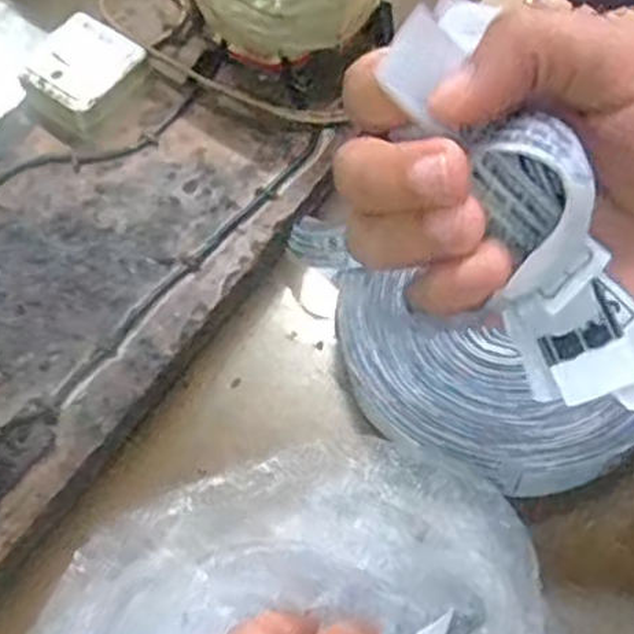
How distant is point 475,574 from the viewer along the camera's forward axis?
0.915 feet

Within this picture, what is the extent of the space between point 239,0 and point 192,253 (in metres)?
0.107

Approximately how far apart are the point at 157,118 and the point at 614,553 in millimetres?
279

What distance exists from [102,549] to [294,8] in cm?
22.7

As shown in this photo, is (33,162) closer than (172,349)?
No

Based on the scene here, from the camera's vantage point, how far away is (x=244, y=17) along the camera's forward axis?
35.6 centimetres

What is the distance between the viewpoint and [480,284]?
0.616 feet

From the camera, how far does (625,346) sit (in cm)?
20.5

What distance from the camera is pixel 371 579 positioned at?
28.9 centimetres

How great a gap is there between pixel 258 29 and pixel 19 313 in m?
0.159

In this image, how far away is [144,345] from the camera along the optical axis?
0.340 metres

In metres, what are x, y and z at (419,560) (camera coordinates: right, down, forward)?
(0.036, 0.085, 0.285)

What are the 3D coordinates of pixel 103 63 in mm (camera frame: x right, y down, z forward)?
(-99, -117, 386)

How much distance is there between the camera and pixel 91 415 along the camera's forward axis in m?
0.325

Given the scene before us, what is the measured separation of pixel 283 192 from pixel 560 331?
19.0 cm

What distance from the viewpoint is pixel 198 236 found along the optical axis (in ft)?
1.195

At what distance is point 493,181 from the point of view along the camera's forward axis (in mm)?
200

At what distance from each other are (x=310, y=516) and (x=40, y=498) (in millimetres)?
105

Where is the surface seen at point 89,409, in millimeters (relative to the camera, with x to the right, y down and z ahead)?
(-90, 37, 326)
